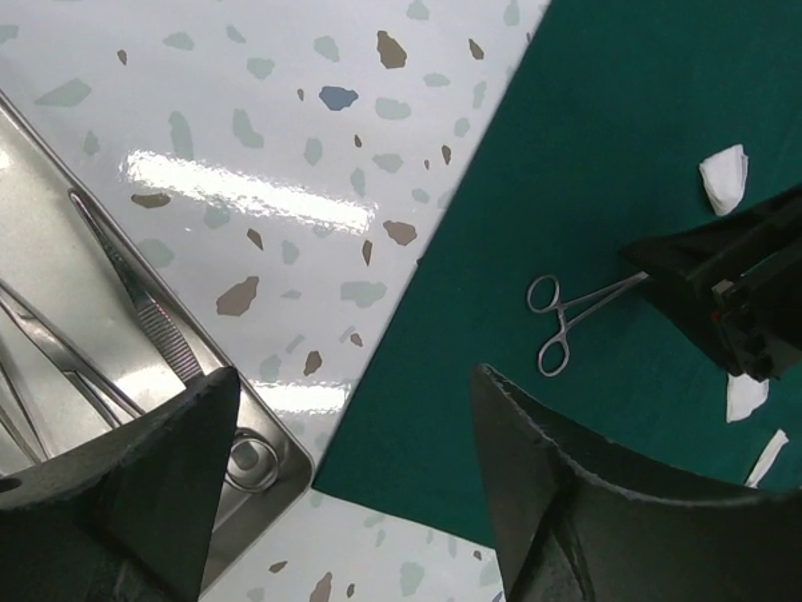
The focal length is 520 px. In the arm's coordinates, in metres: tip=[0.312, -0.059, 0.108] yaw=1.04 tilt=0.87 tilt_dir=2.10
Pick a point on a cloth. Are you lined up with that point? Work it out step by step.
Cloth: pixel (663, 64)
Spot straight below the gripper: (251, 319)
Offset right in the image ≈ 0.303 m
Offset up in the image ≈ 0.159 m
Image right, in the arm's axes = (cos(yaw), sin(yaw)) = (cos(1.04), sin(1.04)) = (0.506, 0.862)
Image up, in the arm's axes = (-sin(yaw), cos(yaw)) = (-0.862, 0.506)
Move = offset right × image right + offset up × image up = 0.303 × (0.506, 0.862) + 0.159 × (-0.862, 0.506) = (0.016, 0.342) m
Target = tip + move = (0.312, -0.059) + (0.016, 0.342) = (0.328, 0.283) m
Length of the move = √(0.016² + 0.342²) = 0.342 m
Lined up (within 0.02 m)? 0.342 ≥ 0.02, so no
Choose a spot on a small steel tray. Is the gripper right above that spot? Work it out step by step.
Small steel tray: pixel (15, 224)
Spot straight below the gripper: (251, 319)
Offset right in the image ≈ -0.084 m
Offset up in the image ≈ 0.041 m
Image right, in the arm's axes = (cos(yaw), sin(yaw)) = (cos(1.04), sin(1.04)) = (0.506, 0.862)
Image up, in the arm's axes = (-sin(yaw), cos(yaw)) = (-0.862, 0.506)
Move = offset right × image right + offset up × image up = -0.084 × (0.506, 0.862) + 0.041 × (-0.862, 0.506) = (-0.078, -0.052) m
Target = tip + move = (0.312, -0.059) + (-0.078, -0.052) = (0.234, -0.111) m
Length of the move = √((-0.078)² + (-0.052)²) = 0.094 m
Lined up (within 0.02 m)? 0.094 ≥ 0.02, so no
